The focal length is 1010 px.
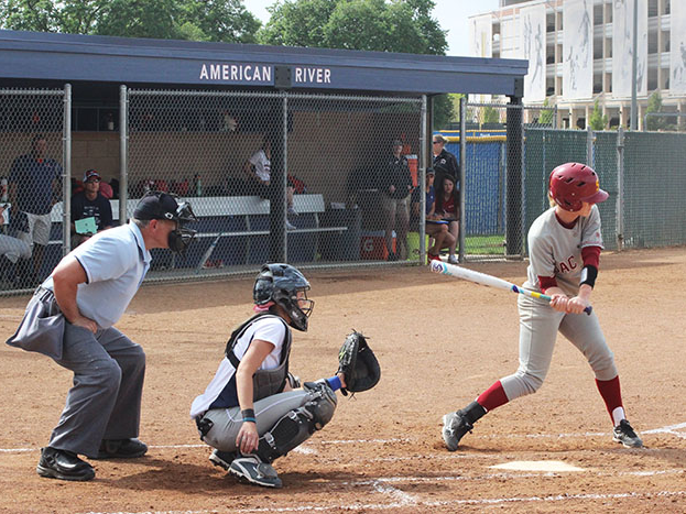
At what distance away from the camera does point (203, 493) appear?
505cm

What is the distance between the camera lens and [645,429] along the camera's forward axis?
21.6 feet

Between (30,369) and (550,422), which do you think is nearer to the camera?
(550,422)

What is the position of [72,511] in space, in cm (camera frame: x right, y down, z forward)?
(-122, 115, 460)

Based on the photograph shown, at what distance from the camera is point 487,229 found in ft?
75.5

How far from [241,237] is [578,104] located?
6066cm

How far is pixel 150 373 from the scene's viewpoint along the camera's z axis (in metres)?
8.46

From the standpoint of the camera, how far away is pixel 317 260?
17.7m

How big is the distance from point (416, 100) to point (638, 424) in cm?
1026

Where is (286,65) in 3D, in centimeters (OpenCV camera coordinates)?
(-86, -293, 1553)

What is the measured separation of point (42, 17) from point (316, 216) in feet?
121

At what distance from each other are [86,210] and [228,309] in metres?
2.75

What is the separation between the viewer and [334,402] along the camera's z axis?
17.8 ft

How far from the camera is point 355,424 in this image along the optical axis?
6828 mm

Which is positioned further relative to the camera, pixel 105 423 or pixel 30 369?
pixel 30 369

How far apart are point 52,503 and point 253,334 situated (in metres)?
1.24

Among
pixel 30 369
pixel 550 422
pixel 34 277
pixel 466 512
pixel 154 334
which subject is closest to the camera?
pixel 466 512

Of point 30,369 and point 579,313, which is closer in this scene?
point 579,313

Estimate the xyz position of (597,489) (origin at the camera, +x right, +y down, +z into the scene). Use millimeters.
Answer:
(1272, 1162, 5056)

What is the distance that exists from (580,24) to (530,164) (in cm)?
5801

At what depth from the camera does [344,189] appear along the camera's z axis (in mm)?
19267

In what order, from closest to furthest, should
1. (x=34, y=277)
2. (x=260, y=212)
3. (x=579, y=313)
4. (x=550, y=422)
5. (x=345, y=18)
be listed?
(x=579, y=313)
(x=550, y=422)
(x=34, y=277)
(x=260, y=212)
(x=345, y=18)

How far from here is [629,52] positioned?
2706 inches
